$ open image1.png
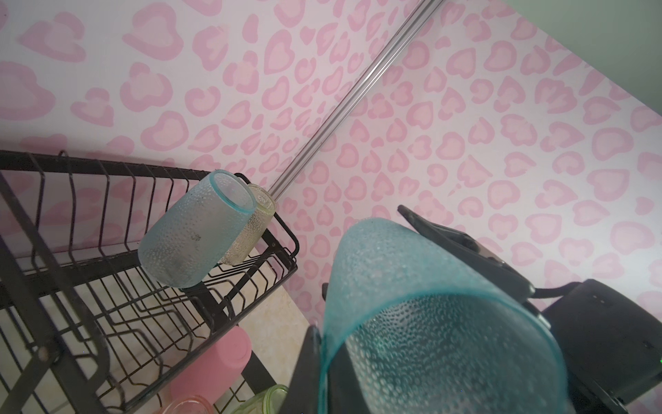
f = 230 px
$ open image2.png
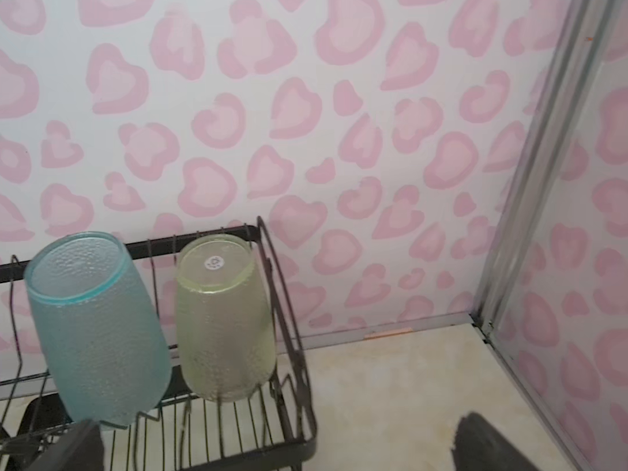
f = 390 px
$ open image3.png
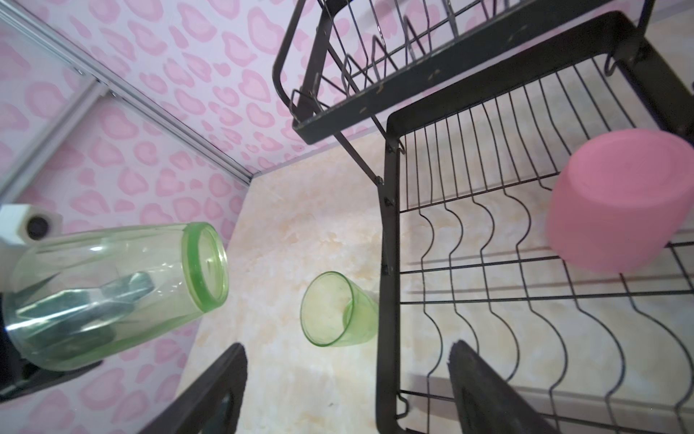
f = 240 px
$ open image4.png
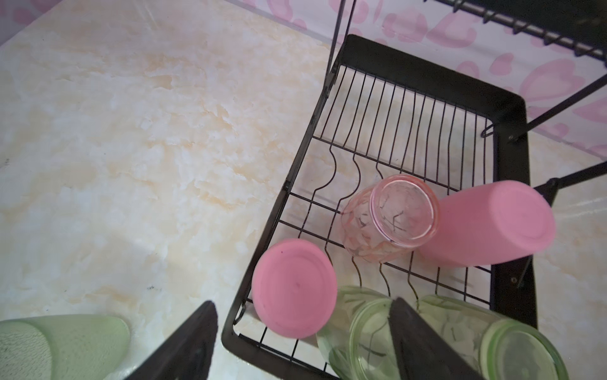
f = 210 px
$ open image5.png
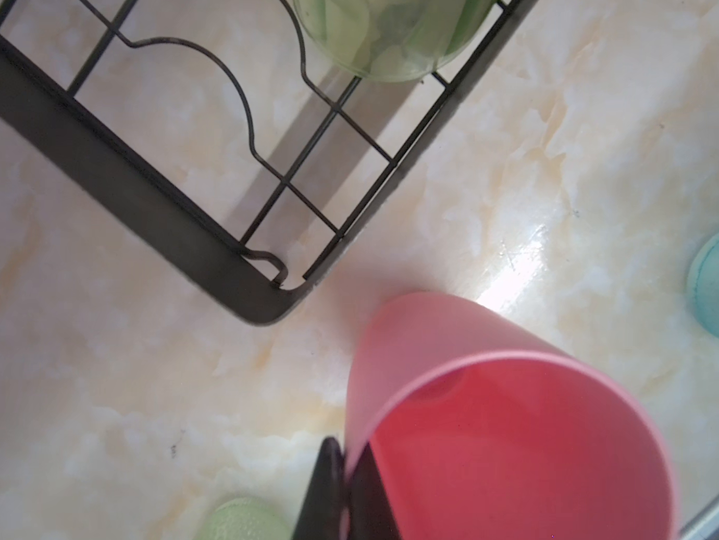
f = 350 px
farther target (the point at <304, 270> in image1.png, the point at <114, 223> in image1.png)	point at <304, 270> in image1.png
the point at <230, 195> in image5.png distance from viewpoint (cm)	16.8
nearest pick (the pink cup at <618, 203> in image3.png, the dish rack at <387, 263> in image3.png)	pink cup
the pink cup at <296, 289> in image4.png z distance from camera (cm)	14.7
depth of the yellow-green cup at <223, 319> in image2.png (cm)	25.0
